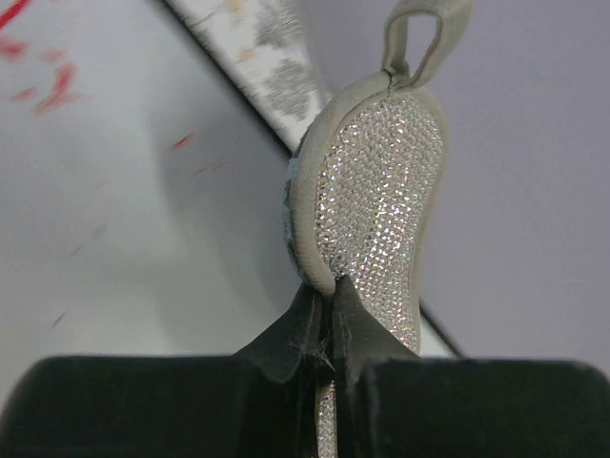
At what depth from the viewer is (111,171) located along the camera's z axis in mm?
159

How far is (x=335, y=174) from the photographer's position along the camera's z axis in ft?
0.410

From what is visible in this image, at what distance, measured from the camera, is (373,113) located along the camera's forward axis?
12.5cm

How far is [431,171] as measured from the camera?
0.140m

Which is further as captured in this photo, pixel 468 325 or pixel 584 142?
pixel 468 325

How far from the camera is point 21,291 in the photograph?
0.570 feet

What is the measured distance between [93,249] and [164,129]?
2.27 inches

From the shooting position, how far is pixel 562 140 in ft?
1.076

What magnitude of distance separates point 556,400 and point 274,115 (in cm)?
36.5

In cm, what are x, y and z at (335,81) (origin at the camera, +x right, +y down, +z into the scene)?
(3.5, -16.4, 46.0)

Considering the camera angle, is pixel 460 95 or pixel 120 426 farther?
pixel 460 95

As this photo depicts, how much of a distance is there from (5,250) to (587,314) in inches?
16.76

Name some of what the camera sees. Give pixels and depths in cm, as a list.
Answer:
- board (64, 200): 16.1 cm

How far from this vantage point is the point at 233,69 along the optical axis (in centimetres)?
35.3

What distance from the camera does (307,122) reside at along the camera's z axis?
39.8 centimetres

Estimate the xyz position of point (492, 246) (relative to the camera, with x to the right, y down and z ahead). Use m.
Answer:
(0.188, 0.018, 0.401)

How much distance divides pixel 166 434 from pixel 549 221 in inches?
15.66

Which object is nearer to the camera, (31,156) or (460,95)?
(31,156)
